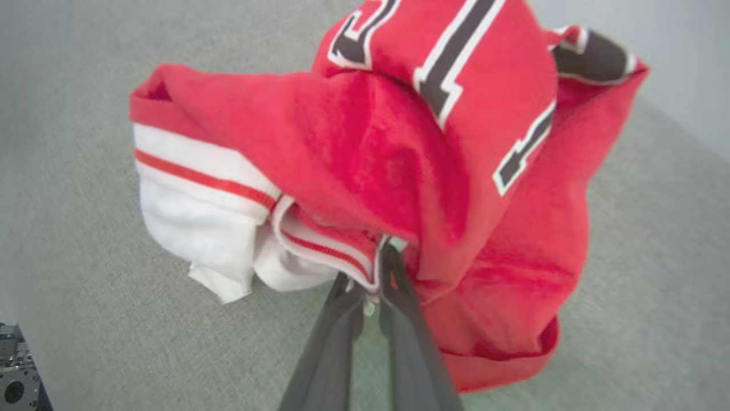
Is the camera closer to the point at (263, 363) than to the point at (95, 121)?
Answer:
Yep
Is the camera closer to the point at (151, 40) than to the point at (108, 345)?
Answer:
Nope
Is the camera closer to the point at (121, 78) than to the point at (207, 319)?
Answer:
Nope
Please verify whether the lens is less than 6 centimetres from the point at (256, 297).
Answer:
Nope
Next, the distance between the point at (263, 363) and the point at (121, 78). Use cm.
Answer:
26 centimetres
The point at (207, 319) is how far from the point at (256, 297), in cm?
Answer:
3 centimetres
